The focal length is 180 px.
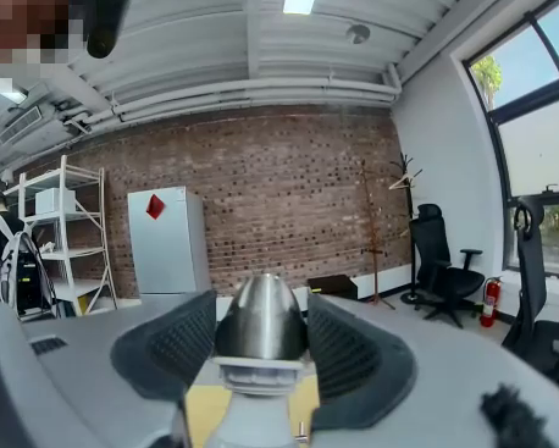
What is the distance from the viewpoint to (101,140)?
5.448 ft

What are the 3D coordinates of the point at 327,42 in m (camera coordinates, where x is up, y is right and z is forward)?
(1.875, 0.552, 1.370)

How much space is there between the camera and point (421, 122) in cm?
175.9

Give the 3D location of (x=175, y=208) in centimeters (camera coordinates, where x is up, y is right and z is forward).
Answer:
(11.1, -80.5, 128.6)

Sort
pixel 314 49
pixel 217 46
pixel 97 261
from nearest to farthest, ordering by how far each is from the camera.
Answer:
pixel 217 46
pixel 314 49
pixel 97 261

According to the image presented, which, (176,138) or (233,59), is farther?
(176,138)

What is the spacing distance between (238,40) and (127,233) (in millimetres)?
2456

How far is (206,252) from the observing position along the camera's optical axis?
75.00 inches

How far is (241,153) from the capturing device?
1.927 m

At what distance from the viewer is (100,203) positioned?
161.9cm

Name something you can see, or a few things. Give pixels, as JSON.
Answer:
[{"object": "white bulb", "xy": [248, 446]}]

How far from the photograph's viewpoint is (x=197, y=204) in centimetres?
163.6

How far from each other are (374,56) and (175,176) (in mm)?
2780

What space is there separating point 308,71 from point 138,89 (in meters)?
2.147

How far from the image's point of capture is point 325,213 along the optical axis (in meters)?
2.086

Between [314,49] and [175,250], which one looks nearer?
[175,250]

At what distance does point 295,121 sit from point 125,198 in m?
2.281

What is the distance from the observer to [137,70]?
4.059 ft
